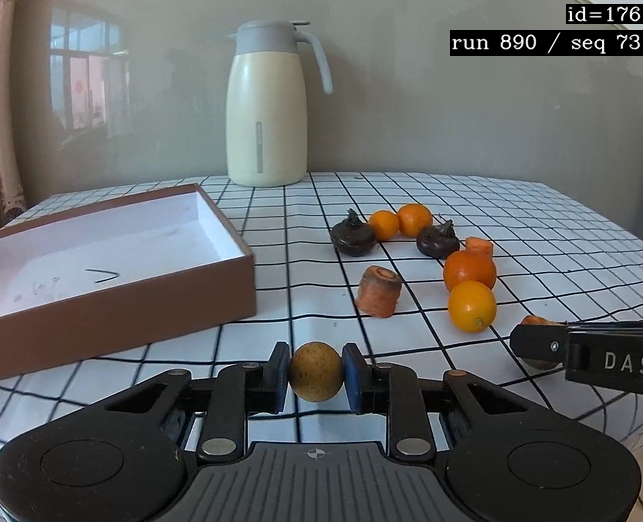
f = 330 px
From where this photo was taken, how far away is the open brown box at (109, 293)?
It's 6.4 inches away.
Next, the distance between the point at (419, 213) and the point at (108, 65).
25.0 inches or so.
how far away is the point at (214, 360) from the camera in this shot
Approximately 7.2 inches.
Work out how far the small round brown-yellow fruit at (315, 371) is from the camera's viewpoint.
It's 4.9 inches away.
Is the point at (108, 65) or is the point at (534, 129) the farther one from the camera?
The point at (534, 129) is further away.
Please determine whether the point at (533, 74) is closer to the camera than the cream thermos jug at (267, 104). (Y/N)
N.
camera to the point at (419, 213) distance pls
Estimated at 13.3 inches.
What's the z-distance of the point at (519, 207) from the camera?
Maybe 18.9 inches.
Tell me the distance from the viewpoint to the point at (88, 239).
Approximately 12.3 inches.
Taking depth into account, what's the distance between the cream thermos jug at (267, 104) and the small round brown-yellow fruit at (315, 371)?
About 17.0 inches, straight-line.
